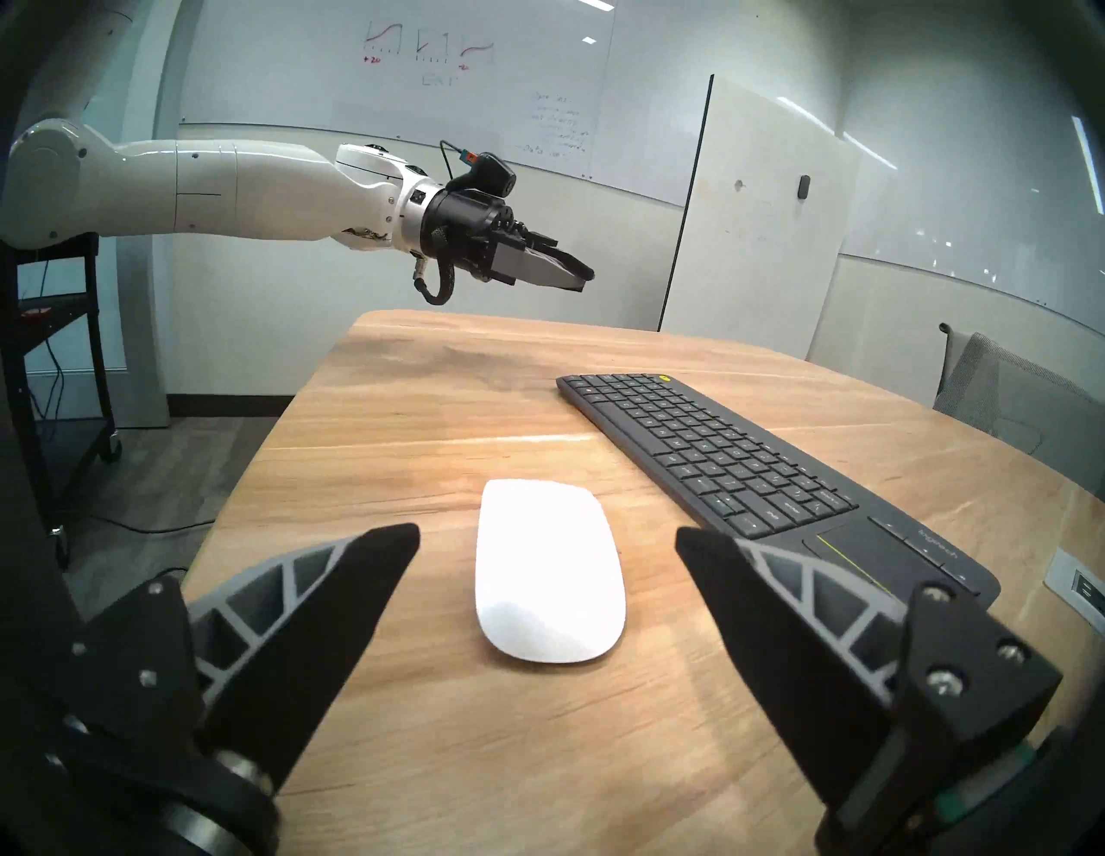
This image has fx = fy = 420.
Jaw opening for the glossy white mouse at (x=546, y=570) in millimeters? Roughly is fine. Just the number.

61

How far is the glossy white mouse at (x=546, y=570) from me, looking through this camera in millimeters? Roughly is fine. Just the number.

166

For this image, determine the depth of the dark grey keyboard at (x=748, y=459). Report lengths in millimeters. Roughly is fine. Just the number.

282

